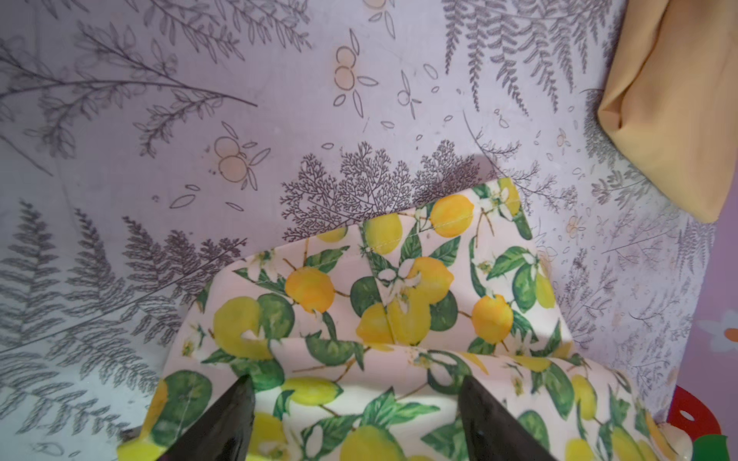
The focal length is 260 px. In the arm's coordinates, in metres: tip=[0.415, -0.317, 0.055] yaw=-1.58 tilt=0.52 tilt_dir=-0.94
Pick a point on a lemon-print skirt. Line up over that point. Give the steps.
Lemon-print skirt: pixel (357, 319)
Going straight down, the gripper lands at: (323, 335)
Error right in the picture ≈ 0.012 m
Error up in the picture ≈ 0.012 m
Picture right, in the arm's axes = (cos(yaw), sin(yaw)) = (cos(-1.58), sin(-1.58)) = (-0.009, -1.000)
Picture up, in the arm's axes = (-sin(yaw), cos(yaw)) = (1.000, -0.009)
Move = error right * picture right + error up * picture up = 0.012 * (-0.009, -1.000) + 0.012 * (1.000, -0.009) = (0.012, -0.012) m
Goal = tip + move = (0.415, -0.317) + (0.012, -0.012) = (0.427, -0.329) m
Length of the move = sqrt(0.012^2 + (-0.012)^2) = 0.017 m
Lined up already (within 0.02 m)? 0.017 < 0.02, so yes
